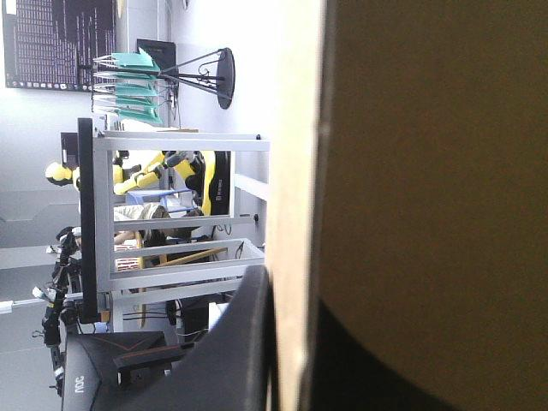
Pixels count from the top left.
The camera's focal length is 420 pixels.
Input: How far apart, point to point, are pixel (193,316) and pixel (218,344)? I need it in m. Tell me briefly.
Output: ~2.22 m
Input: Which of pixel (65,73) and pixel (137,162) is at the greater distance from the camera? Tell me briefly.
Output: Pixel (65,73).
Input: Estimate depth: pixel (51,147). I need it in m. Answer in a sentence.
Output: It's 5.00 m away.
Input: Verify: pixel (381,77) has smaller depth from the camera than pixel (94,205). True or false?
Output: True.
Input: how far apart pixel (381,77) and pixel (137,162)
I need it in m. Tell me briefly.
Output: About 3.65 m apart.
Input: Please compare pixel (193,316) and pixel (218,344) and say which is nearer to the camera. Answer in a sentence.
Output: That would be pixel (218,344).
